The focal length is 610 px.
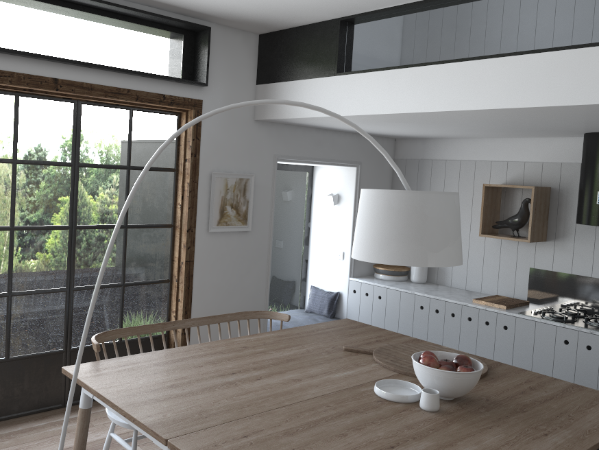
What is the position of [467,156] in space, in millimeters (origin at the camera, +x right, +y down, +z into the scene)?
(1547, -635, 5717)

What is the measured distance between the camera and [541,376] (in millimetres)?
3262

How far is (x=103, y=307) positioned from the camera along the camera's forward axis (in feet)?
14.2

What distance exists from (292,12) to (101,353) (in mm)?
2789

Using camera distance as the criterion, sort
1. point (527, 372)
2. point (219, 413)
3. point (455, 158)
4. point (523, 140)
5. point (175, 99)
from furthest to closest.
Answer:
point (455, 158)
point (523, 140)
point (175, 99)
point (527, 372)
point (219, 413)

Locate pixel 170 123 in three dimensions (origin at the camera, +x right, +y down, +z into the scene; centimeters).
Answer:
(-99, -77, 456)

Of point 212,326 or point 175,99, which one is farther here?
point 212,326

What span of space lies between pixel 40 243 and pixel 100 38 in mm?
1465

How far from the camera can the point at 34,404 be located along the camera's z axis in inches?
159

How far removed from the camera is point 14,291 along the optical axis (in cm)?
387

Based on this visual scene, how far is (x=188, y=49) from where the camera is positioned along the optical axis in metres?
4.57

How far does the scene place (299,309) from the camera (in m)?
6.40

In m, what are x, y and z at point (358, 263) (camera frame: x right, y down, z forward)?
(0.58, 0.38, 6.06)

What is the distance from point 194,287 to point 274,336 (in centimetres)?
126

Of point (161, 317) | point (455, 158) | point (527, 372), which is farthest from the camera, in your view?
point (455, 158)

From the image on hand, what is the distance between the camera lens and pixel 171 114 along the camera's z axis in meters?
4.55

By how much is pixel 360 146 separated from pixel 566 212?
1.90m

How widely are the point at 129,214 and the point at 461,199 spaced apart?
308 centimetres

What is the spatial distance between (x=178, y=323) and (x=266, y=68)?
2257 mm

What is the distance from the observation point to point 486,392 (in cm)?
294

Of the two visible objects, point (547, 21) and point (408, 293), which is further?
point (408, 293)

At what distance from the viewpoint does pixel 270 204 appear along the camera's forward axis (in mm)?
5167
